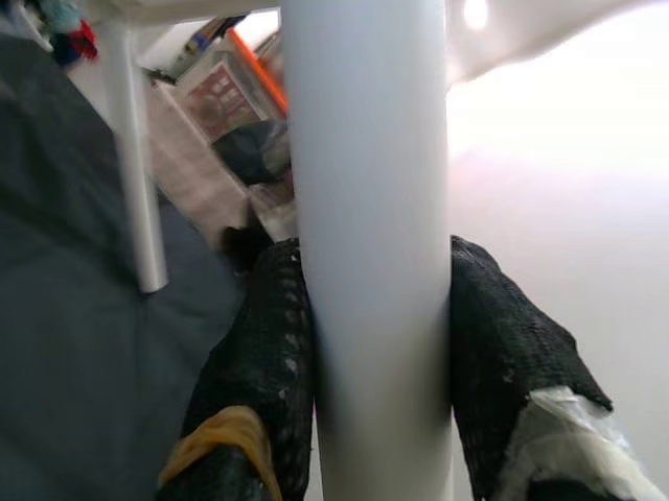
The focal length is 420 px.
- range to the point at (314, 265) (inches): 2.8
- measured depth of the point at (322, 358) (inches): 2.9
- d(the point at (389, 141), the point at (421, 79)) (inches): 0.4
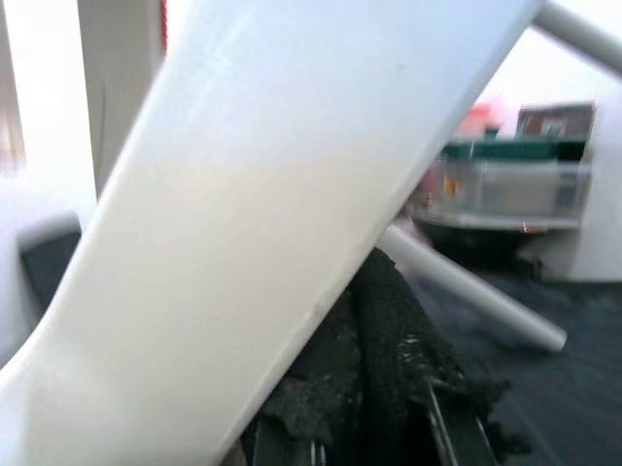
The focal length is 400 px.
- range to the point at (238, 105) (inches): 2.7
- measured depth of the point at (359, 350) (inches): 2.4
- d(the point at (270, 49), the point at (395, 441)) (inches): 2.6
